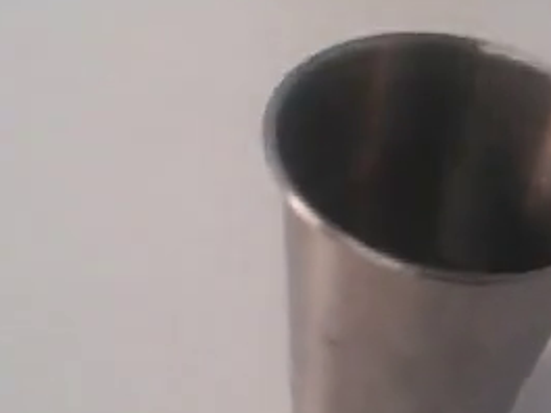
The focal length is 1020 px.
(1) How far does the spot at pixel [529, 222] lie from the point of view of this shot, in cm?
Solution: 26.8 cm
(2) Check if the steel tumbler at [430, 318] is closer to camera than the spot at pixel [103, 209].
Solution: Yes
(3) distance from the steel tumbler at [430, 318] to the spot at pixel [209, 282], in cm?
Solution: 15.7 cm
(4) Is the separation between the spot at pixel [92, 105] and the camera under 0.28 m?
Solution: No
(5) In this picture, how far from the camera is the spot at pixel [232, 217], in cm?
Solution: 38.5 cm
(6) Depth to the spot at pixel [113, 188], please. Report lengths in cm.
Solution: 39.2 cm
